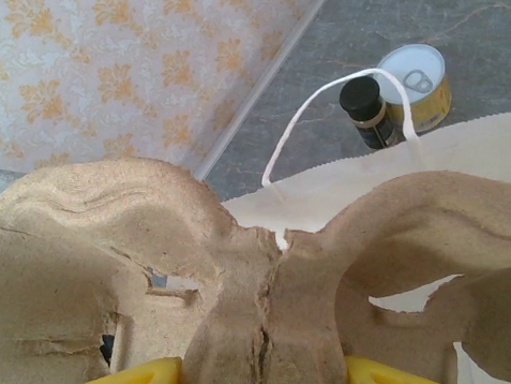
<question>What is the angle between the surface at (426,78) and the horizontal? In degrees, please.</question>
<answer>4</answer>
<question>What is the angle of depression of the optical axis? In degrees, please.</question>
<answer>51</answer>
